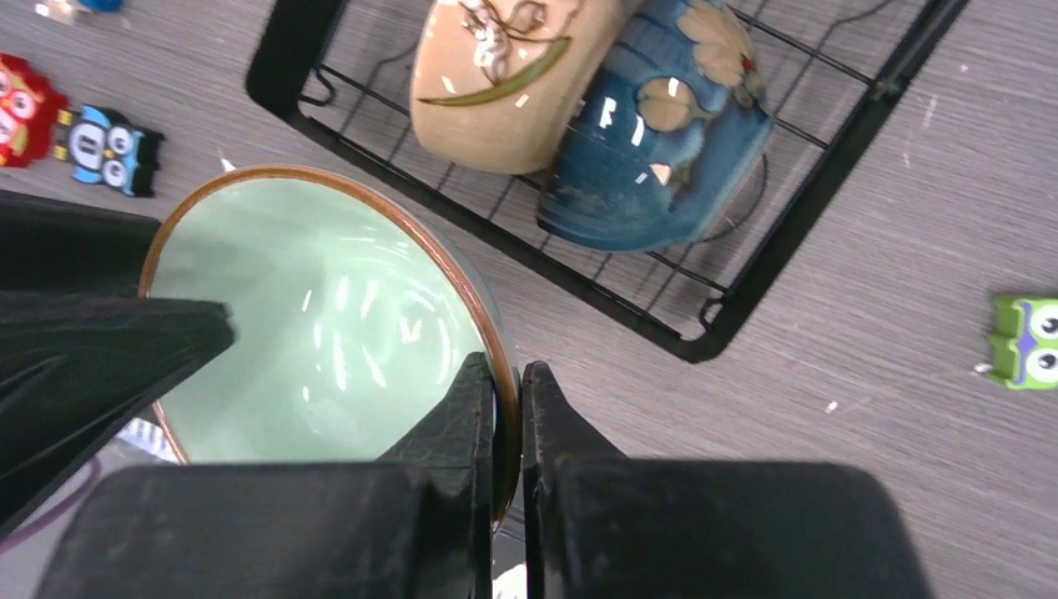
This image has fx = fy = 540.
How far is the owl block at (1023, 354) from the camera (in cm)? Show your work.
Real size ~ 4.9 cm
Endpoints: (1023, 296), (1023, 389)
Size in the image = 389 - 296 = 93 px
Depth = focal length * real size / size in the image = 540 * 4.9 / 93 = 28.5 cm
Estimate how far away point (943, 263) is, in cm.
29.5
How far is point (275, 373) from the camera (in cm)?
17.7
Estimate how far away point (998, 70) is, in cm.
27.5
